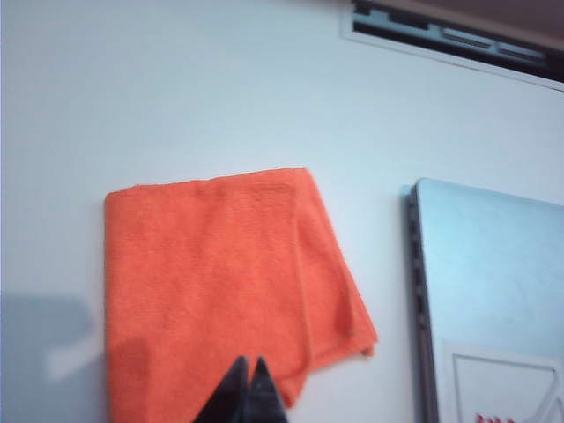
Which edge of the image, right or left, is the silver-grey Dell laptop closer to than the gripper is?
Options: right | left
right
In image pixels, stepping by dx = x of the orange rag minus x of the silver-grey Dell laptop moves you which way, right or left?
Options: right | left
left
